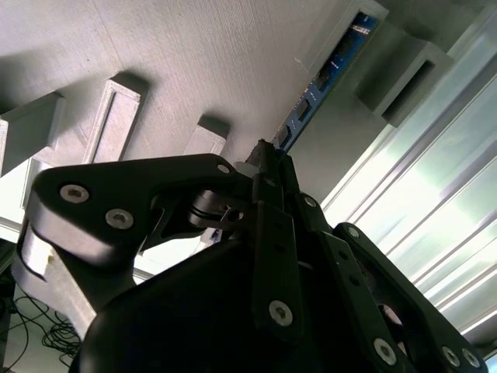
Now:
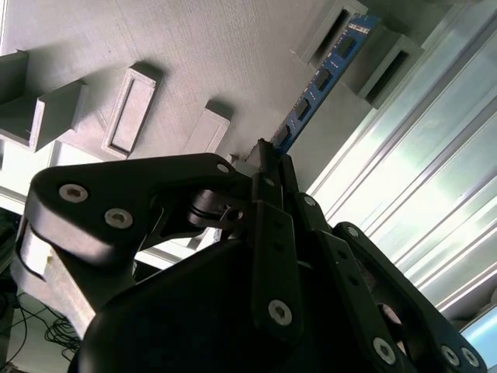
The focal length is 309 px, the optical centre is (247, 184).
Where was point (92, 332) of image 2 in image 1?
on the gripper
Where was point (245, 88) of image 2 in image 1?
[243, 101]
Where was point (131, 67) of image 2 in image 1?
[112, 78]
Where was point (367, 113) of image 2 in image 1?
[383, 128]
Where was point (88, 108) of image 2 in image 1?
[67, 123]
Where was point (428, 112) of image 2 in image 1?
[450, 127]
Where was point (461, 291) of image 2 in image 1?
[480, 318]
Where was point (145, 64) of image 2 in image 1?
[129, 74]
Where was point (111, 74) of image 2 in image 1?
[90, 86]
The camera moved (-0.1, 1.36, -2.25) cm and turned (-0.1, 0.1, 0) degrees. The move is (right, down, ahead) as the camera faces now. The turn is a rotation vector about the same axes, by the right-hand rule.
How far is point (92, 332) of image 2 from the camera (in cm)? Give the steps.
Same point in image 1: it moves with the camera, so can't triangulate
Depth ≈ 5.3 cm
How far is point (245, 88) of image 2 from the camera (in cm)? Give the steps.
Same point in image 1: (243, 101)
Lens distortion: small
Corrected for the turn = (243, 101) rotated by (0.1, -0.1, 0) degrees = (242, 100)
Disparity in y = 100 - 88 = 12 px
Pixels from centre = 100 - 184 = -84 px
Depth = (focal length · move down - pixels from centre · move ahead) / disparity = (309 · 1.36 - (-84) · (-2.25)) / 12 = (420.24 - 189) / 12 = 231.24 / 12 = 19.3 cm
